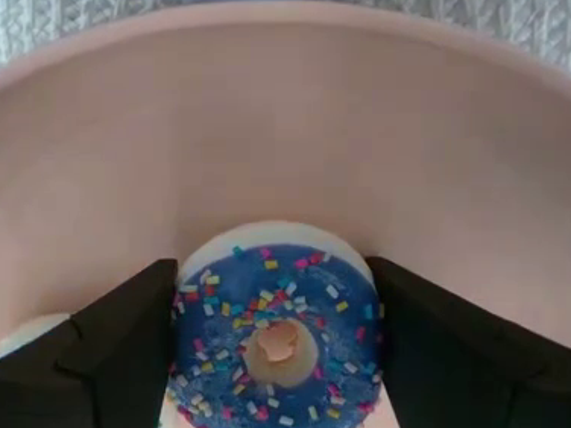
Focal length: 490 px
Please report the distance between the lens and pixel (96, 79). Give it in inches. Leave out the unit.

3

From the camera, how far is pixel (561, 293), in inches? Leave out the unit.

4

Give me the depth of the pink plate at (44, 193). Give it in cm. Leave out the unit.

10

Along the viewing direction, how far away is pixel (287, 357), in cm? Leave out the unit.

10

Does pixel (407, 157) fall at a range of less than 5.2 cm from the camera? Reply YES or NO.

NO

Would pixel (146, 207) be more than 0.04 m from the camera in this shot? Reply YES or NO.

YES

